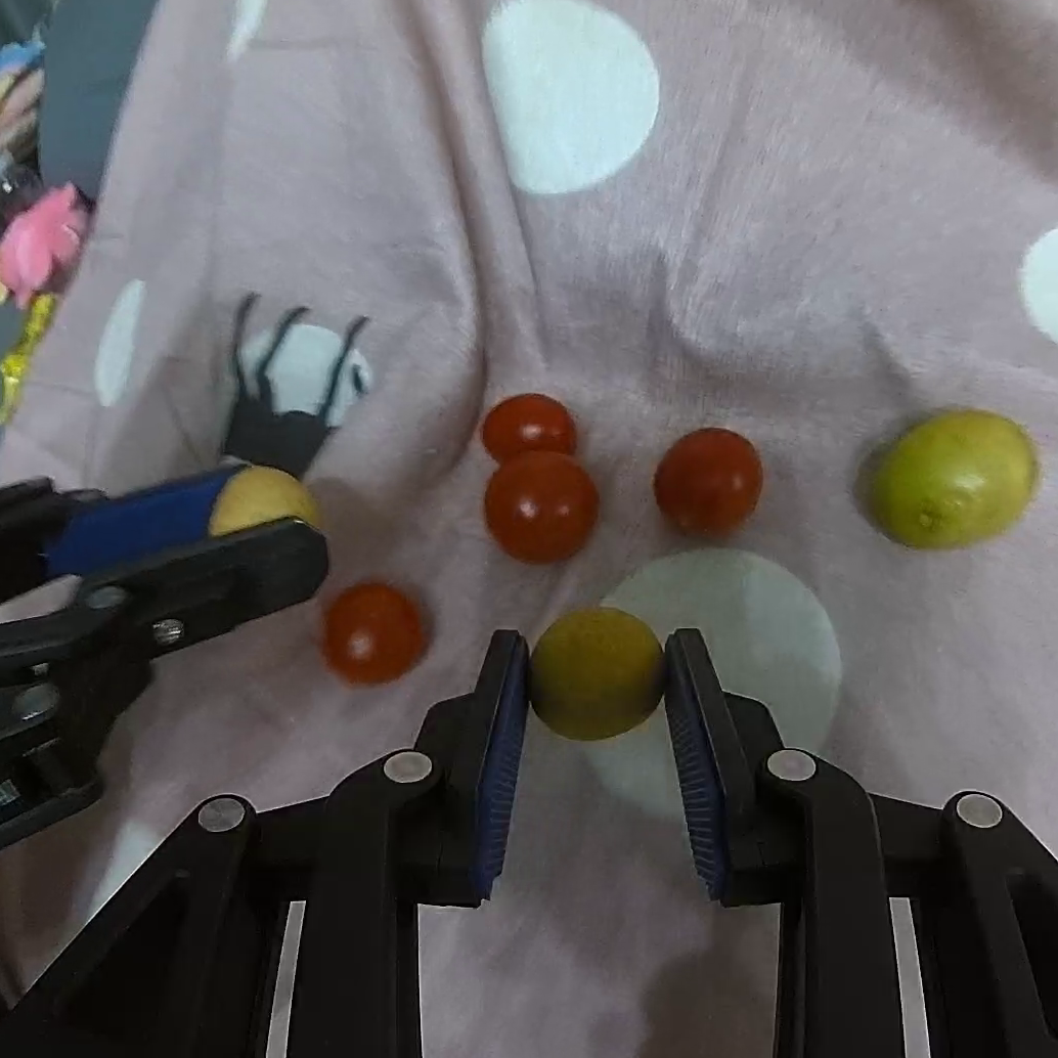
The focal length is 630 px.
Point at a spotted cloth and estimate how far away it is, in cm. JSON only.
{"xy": [806, 119], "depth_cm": 17.5}
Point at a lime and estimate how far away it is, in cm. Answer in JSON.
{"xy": [597, 663], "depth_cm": 10.8}
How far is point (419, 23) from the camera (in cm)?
17.9
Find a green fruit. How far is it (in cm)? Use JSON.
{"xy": [955, 483], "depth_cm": 13.6}
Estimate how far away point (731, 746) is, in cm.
8.4
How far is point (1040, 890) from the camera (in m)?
0.049
